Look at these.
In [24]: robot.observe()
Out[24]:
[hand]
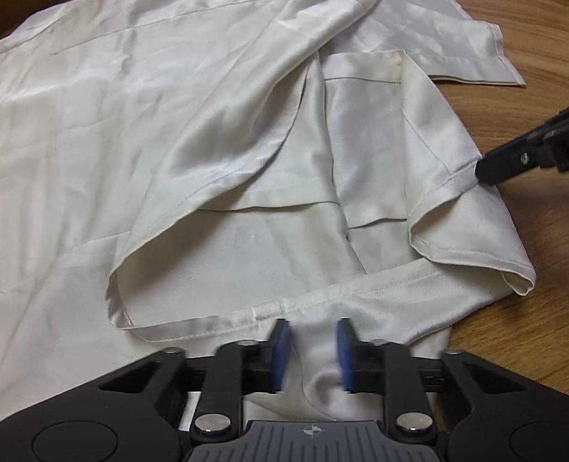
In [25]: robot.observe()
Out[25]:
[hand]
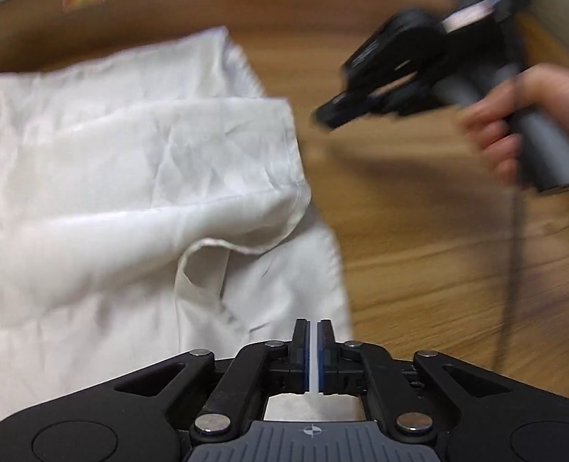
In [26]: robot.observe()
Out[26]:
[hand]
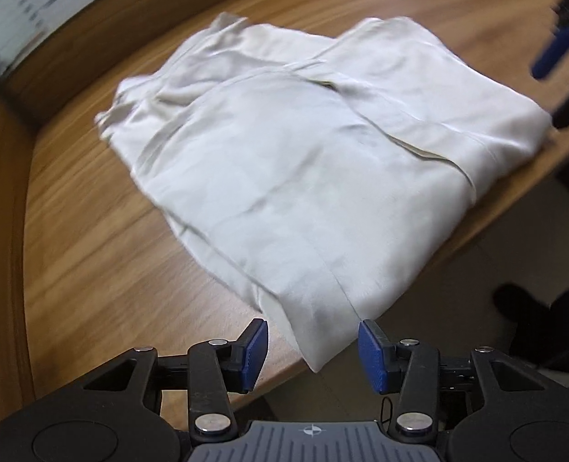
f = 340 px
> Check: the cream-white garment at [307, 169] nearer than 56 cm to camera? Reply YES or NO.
YES
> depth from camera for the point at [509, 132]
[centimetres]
21.0 cm
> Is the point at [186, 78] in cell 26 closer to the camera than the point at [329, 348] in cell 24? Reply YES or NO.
NO
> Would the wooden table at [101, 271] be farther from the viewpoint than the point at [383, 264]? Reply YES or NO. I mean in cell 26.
YES
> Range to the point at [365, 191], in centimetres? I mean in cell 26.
22.0 cm
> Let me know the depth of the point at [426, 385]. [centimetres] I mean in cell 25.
7.6 cm
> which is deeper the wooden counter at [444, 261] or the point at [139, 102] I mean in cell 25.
the point at [139, 102]
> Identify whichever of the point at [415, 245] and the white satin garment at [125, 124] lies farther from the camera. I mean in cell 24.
the white satin garment at [125, 124]
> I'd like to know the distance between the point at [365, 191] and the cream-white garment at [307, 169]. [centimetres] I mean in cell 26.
4.7 cm
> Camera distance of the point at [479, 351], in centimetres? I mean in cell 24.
15.4 cm
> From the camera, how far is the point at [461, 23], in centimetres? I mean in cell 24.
24.9 cm
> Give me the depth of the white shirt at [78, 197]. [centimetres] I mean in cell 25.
26.9 cm
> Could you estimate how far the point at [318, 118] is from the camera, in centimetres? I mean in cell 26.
26.2 cm
